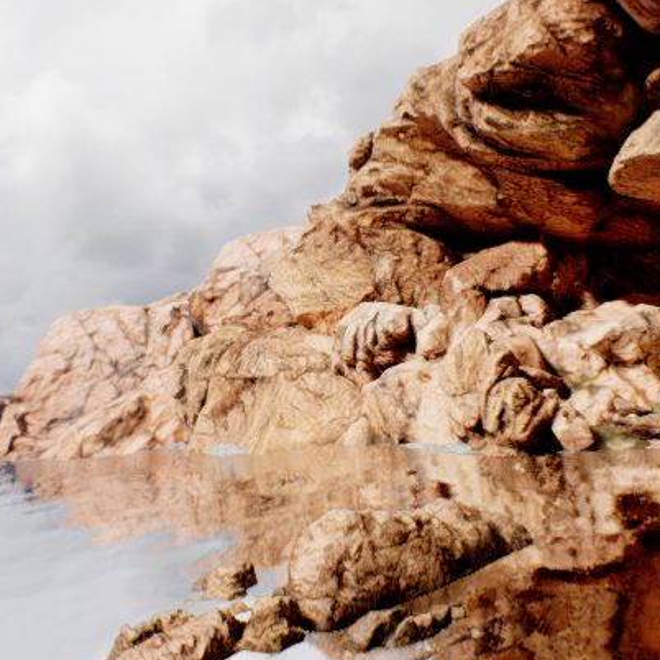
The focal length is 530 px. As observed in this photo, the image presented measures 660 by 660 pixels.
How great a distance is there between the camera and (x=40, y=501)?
140 ft

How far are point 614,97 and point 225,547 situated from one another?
112 ft

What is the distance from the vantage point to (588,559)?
17.6 meters

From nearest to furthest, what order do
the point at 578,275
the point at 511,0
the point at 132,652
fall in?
the point at 132,652 → the point at 511,0 → the point at 578,275

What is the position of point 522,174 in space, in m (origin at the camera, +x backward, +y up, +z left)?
(-41.37, 12.16, -14.86)

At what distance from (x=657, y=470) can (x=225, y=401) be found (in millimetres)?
45866

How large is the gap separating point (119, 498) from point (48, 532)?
817cm

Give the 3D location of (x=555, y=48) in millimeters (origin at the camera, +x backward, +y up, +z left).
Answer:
(-32173, 17208, -13634)

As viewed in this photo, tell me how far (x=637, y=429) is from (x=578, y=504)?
1242 centimetres

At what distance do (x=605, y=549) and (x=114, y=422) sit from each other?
70.9 m

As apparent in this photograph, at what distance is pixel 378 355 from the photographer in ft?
179

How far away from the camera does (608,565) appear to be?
664 inches

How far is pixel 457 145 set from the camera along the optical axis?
4713cm

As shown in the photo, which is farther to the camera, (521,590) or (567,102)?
(567,102)

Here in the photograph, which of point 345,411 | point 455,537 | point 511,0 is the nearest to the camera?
point 455,537

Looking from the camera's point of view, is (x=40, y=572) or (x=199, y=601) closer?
(x=199, y=601)

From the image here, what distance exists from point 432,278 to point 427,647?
4575 cm

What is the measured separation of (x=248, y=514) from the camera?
29.2 m

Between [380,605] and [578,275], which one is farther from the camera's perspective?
[578,275]

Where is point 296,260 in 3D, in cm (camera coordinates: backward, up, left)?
(-6872, 930, 466)

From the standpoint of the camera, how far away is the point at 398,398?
150 feet

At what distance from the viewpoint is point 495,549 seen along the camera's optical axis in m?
18.5

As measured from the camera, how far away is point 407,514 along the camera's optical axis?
1784cm
